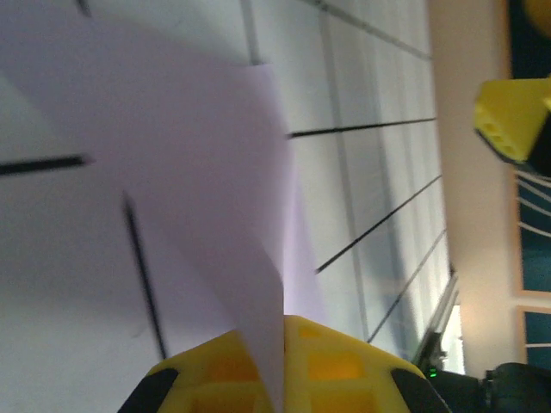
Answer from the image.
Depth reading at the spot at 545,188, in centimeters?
Around 59.1 cm.
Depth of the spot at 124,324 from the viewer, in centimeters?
Around 13.3 cm.
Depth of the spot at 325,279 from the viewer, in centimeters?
Around 26.1 cm.
